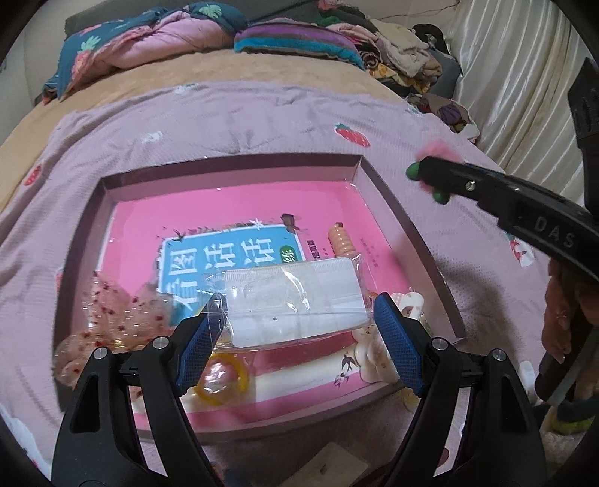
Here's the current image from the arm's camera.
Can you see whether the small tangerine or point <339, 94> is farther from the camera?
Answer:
small tangerine not found
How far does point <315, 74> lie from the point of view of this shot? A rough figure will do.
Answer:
61cm
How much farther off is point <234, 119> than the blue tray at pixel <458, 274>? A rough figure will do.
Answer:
blue tray not visible
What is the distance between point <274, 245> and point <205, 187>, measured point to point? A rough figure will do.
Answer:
10cm
